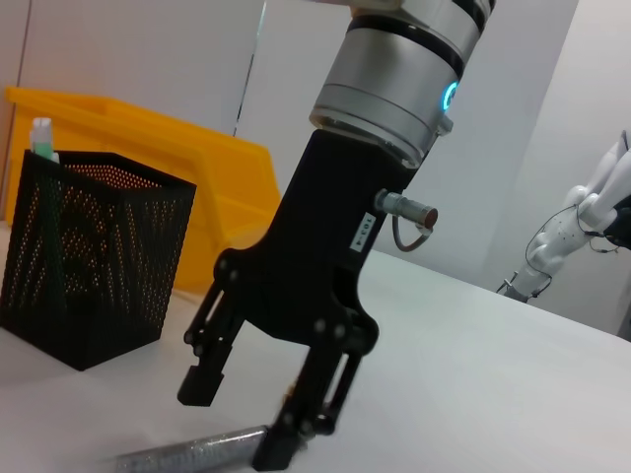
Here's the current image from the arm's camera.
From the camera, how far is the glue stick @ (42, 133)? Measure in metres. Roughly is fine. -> 0.34
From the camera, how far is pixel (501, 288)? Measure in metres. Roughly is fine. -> 2.17
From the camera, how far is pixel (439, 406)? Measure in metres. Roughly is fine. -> 0.43
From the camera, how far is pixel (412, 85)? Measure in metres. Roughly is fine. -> 0.25
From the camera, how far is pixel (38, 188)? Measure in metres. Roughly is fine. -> 0.34
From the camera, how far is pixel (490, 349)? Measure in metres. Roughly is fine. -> 0.57
